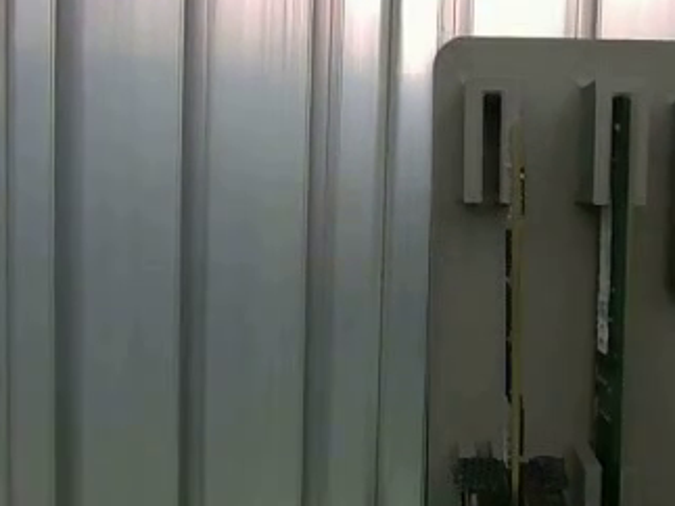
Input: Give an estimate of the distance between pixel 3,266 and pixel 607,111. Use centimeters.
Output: Roughly 19.3cm in a straight line.
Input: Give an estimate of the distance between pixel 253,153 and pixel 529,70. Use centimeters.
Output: Roughly 9.0cm in a straight line.
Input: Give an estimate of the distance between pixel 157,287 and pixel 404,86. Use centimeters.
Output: Roughly 10.0cm in a straight line.
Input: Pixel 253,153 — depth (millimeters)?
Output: 264mm or so.
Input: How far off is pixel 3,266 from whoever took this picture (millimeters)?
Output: 277mm from the camera.
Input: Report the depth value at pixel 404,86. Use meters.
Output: That's 0.256m.
